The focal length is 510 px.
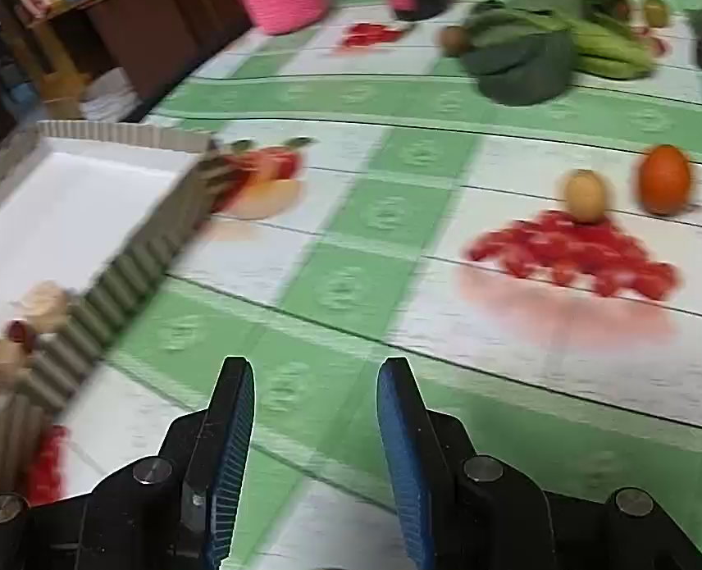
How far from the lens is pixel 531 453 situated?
0.524 ft

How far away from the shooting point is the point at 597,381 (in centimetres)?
16.8

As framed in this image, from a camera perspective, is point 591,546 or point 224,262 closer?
point 591,546

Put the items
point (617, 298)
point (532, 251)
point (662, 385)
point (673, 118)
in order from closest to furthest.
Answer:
1. point (662, 385)
2. point (617, 298)
3. point (532, 251)
4. point (673, 118)

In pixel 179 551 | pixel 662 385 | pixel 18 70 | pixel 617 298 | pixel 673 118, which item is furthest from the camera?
pixel 18 70

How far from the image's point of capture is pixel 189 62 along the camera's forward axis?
0.45m

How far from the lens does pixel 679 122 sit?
0.23 metres

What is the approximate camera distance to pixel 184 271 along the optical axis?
265 mm

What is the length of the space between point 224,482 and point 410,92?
294 mm

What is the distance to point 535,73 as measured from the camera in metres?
0.27

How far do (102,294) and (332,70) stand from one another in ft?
0.81

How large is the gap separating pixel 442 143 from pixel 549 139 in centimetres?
6.1

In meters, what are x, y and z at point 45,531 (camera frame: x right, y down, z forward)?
(-0.049, 0.042, 0.065)

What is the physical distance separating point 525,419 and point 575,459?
2.4 cm

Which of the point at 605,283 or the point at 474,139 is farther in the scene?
the point at 474,139

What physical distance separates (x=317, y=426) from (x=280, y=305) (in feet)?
0.21

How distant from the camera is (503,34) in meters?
0.30

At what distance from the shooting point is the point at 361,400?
191mm

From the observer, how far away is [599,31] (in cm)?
26.1

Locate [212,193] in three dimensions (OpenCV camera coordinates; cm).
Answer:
(-8.1, -5.3, 28.5)

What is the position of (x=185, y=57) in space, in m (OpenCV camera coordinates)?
(-0.506, -0.705, 1.394)

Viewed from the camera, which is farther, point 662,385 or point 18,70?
point 18,70

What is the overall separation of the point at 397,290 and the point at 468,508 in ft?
0.48
